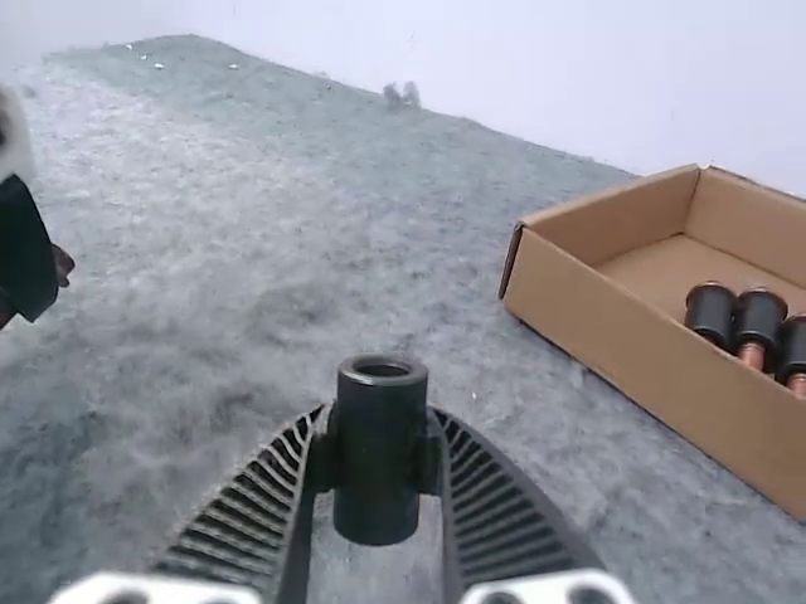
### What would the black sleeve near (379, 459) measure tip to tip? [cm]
Roughly 4.0 centimeters at its longest.

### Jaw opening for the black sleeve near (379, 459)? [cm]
Somewhere near 2.0 centimeters.

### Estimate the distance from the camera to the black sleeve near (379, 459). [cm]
Roughly 11.3 centimeters from the viewpoint.

